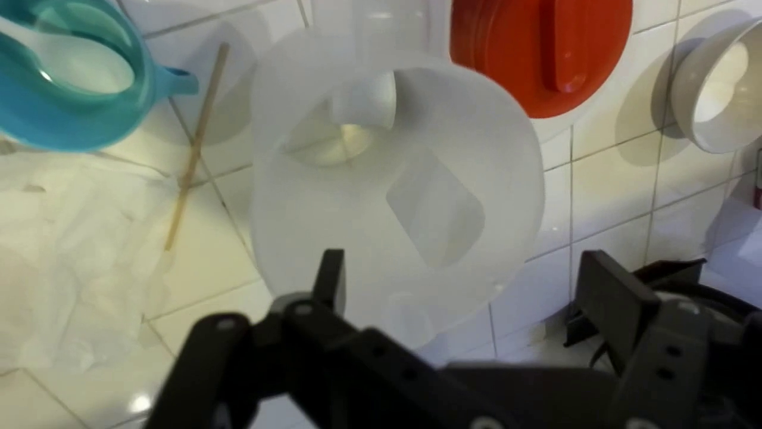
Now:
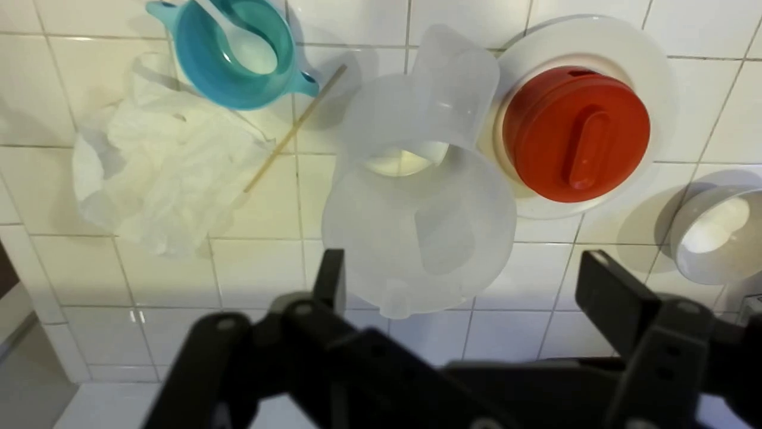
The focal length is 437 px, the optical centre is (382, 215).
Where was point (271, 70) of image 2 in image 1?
[129, 82]
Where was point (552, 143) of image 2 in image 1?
[521, 44]
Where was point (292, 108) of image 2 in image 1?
[180, 124]
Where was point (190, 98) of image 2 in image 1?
[30, 158]
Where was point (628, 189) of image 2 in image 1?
[612, 77]
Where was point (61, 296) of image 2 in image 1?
out of view
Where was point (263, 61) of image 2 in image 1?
[111, 73]
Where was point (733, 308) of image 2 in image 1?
[750, 167]
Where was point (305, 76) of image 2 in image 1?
[171, 71]
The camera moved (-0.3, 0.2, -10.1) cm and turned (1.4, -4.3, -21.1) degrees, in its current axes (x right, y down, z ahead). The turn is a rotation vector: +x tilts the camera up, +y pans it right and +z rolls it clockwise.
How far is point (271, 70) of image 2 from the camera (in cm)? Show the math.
Same point in image 1: (129, 82)
Lens distortion: small
Corrected for the turn = (129, 82) rotated by (-1.4, 4.3, 21.1) degrees = (231, 25)
Disparity in y = 25 - 70 = -45 px
Pixels from centre = 25 - 215 = -190 px
Depth = (focal length * move down - pixels from centre * move ahead) / disparity = (437 * 0.2 - (-190) * (-10.1)) / (-45) = (87.4 - 1919) / (-45) = -1831.6 / (-45) = 40.7 cm
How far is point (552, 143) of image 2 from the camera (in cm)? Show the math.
Same point in image 1: (521, 44)
Lens distortion: small
Corrected for the turn = (521, 44) rotated by (-1.4, 4.3, 21.1) degrees = (608, 119)
Disparity in x = 608 - 552 = 56 px
Pixels from centre = 608 - 382 = 226 px
Depth = (focal length * move right - pixels from centre * move ahead) / disparity = (437 * (-0.3) - 226 * (-10.1)) / 56 = (-131.1 - (-2282.6)) / 56 = 2151.5 / 56 = 38.4 cm
